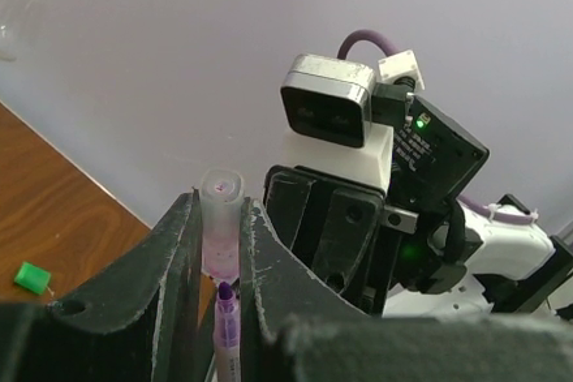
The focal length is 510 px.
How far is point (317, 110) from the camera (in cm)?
24.7
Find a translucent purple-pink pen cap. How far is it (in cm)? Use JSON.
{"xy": [222, 223], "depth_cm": 14.2}
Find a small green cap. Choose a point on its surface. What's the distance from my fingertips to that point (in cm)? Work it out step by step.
Where the fingertips would meet: pixel (221, 209), depth ≈ 14.8 cm
Small green cap: pixel (30, 277), depth ≈ 51.5 cm
Forward = object depth - fingertip depth = 51.5 - 14.8 = 36.7 cm
Right of the fingertips ≈ -21.5 cm
Down from the fingertips ≈ 13.0 cm
Total distance = √(forward² + right² + down²) = √(36.7² + (-21.5)² + 13.0²) = 44.5 cm
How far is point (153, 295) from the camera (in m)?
0.081
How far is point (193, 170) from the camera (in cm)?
78.7
